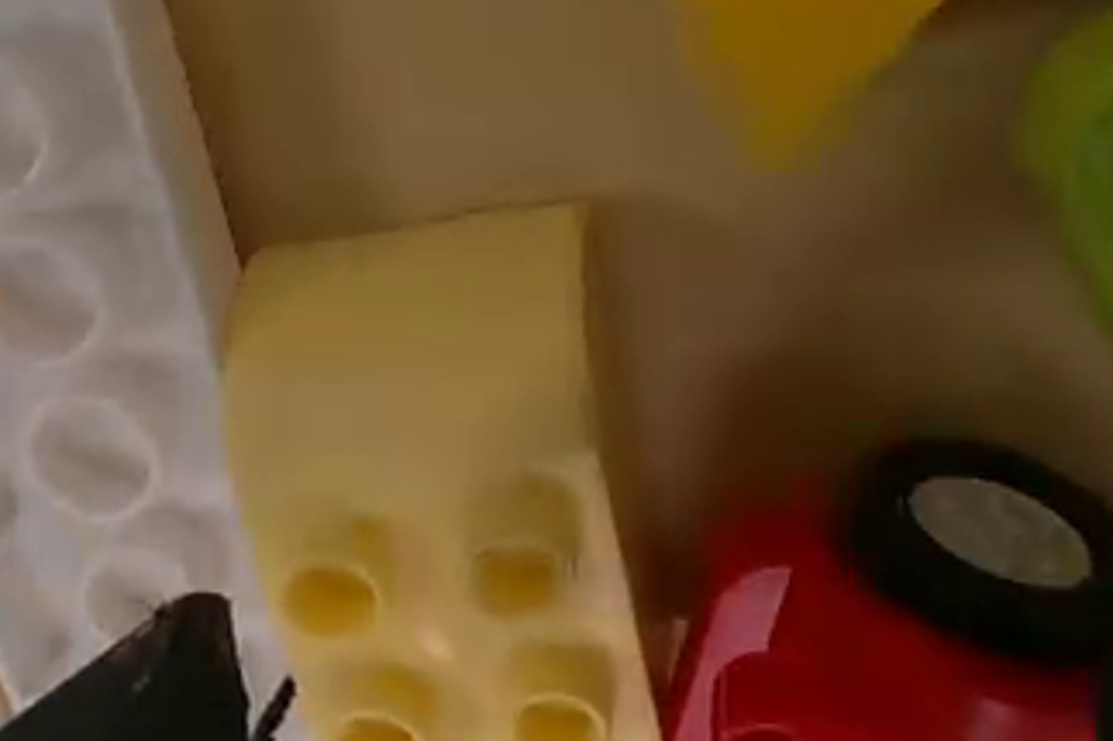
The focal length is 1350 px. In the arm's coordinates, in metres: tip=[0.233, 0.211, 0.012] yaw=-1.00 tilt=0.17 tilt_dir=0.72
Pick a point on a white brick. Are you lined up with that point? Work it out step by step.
White brick: at (25, 280)
Where the gripper would land: (672, 409)
Gap right in the image ≈ -0.058 m
Gap up in the image ≈ 0.017 m
Image right, in the arm's axes = (cos(yaw), sin(yaw)) = (cos(-1.00), sin(-1.00)) = (0.540, -0.841)
Image up, in the arm's axes = (-sin(yaw), cos(yaw)) = (0.841, 0.540)
Move = gap right · image right + gap up · image up = -0.058 · (0.540, -0.841) + 0.017 · (0.841, 0.540) = (-0.017, 0.058) m
Goal = tip + move = (0.233, 0.211) + (-0.017, 0.058) = (0.216, 0.269) m
Length of the move = √((-0.017)² + 0.058²) = 0.060 m
Lined up (within 0.02 m)? 0.060 ≥ 0.02, so no
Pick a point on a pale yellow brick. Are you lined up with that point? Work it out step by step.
Pale yellow brick: at (429, 418)
Where the gripper would land: (672, 409)
Gap right in the image ≈ -0.020 m
Gap up in the image ≈ 0.008 m
Image right, in the arm's axes = (cos(yaw), sin(yaw)) = (cos(-1.00), sin(-1.00)) = (0.540, -0.841)
Image up, in the arm's axes = (-sin(yaw), cos(yaw)) = (0.841, 0.540)
Move = gap right · image right + gap up · image up = -0.020 · (0.540, -0.841) + 0.008 · (0.841, 0.540) = (-0.004, 0.021) m
Goal = tip + move = (0.233, 0.211) + (-0.004, 0.021) = (0.229, 0.232) m
Length of the move = √((-0.004)² + 0.021²) = 0.021 m
Lined up (within 0.02 m)? 0.021 ≥ 0.02, so no
